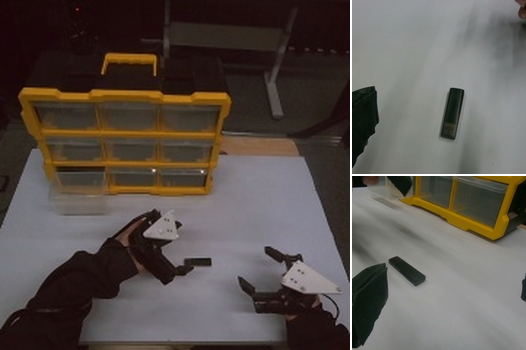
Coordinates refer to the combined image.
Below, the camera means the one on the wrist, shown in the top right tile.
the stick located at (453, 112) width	0.7 inches.
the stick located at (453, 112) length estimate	2.4 inches.
